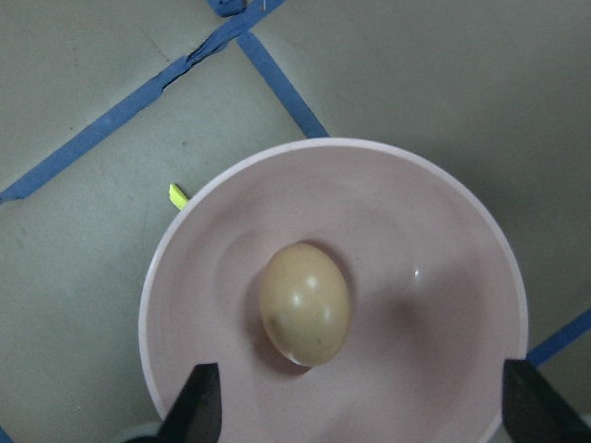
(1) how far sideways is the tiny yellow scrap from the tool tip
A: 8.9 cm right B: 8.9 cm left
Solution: B: 8.9 cm left
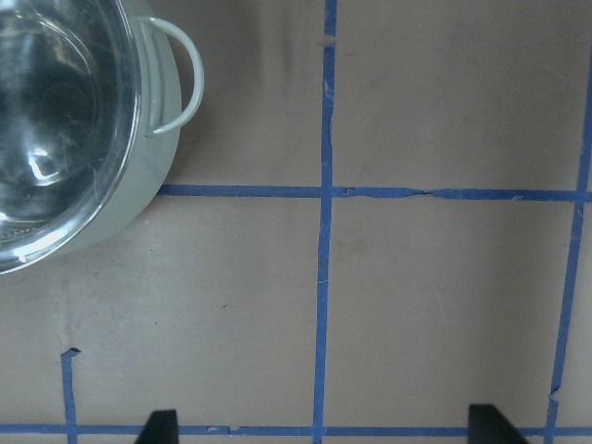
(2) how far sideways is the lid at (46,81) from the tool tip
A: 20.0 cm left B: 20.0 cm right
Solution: A: 20.0 cm left
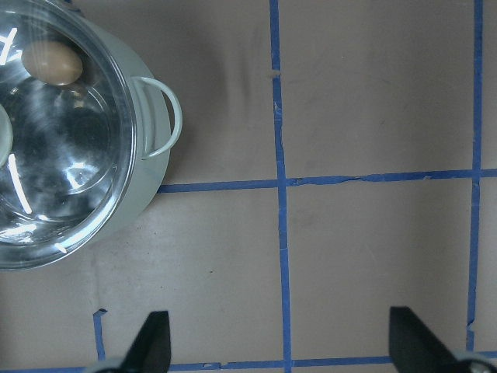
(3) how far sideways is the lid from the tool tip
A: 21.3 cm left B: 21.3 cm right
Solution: A: 21.3 cm left
